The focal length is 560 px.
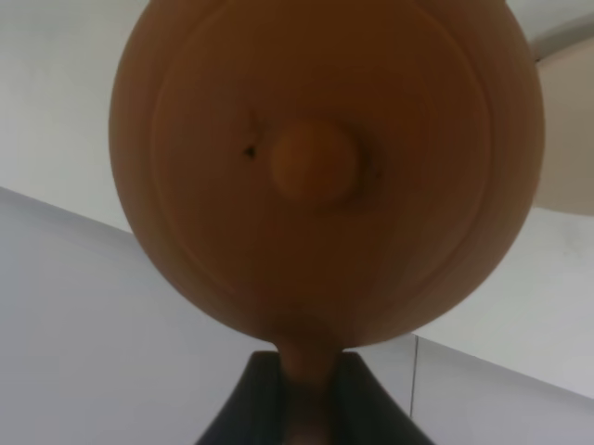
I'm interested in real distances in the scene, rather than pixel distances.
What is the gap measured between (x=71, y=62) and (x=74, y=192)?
0.268 feet

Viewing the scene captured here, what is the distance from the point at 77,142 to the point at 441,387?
0.276 meters

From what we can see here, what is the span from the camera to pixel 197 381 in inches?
14.49

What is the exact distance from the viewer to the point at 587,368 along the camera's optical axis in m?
0.323

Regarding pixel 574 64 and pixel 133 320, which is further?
pixel 133 320

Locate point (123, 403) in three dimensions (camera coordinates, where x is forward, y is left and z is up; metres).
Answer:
(0.363, 0.110, -0.117)

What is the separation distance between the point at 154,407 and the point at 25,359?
0.279 feet

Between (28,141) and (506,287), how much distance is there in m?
0.275

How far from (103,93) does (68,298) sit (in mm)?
141

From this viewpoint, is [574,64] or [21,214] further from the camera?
[21,214]

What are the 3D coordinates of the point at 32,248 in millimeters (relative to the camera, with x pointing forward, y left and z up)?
(351, 162, -17)

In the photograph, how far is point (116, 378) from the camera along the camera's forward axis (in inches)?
14.29

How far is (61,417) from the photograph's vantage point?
0.355 meters

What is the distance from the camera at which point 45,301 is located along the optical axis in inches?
13.98

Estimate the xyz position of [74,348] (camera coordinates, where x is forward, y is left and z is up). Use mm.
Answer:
(359, 140, -80)

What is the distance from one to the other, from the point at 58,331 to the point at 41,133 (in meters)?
0.126

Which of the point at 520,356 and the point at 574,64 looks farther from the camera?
the point at 520,356

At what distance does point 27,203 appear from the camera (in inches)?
13.70

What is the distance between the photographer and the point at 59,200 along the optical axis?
335 millimetres

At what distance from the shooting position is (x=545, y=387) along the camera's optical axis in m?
0.356

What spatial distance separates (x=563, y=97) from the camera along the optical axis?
0.212m
